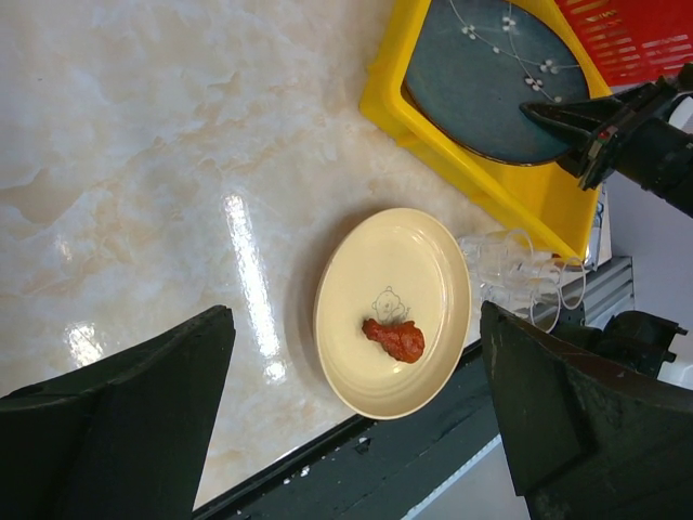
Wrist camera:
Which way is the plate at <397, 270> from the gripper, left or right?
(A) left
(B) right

(B) right

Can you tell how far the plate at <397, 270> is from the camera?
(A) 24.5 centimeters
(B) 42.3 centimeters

(B) 42.3 centimeters

